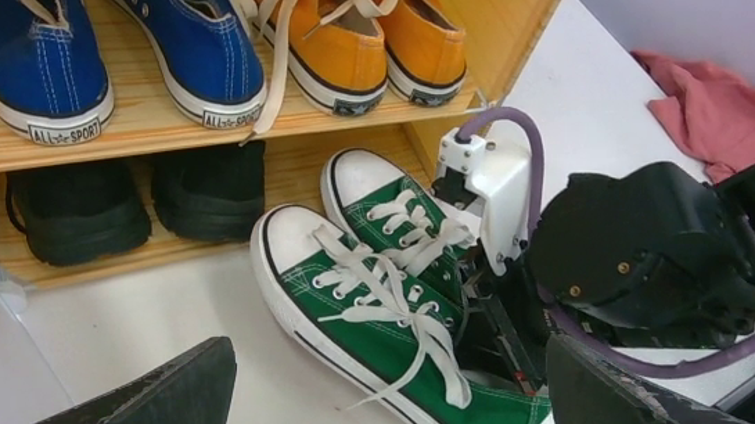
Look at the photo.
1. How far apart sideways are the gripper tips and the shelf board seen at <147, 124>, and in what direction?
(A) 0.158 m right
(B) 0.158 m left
B
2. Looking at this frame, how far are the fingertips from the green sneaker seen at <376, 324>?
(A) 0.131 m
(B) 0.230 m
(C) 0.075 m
B
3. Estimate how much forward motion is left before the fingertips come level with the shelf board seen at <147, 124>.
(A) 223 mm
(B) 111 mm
A
